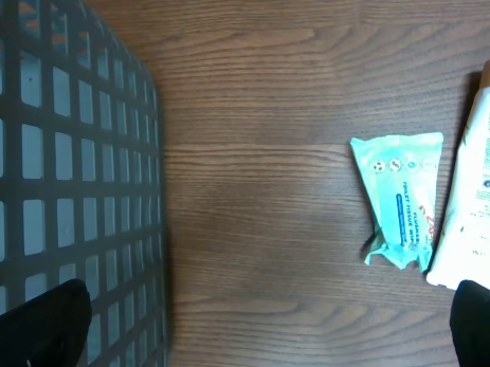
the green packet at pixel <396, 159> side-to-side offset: 12 cm to the right
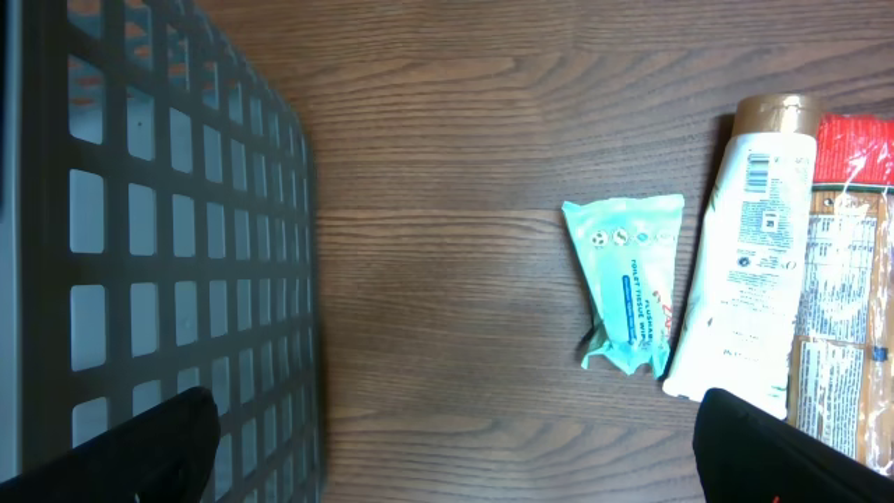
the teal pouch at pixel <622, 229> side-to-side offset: 12 cm to the right
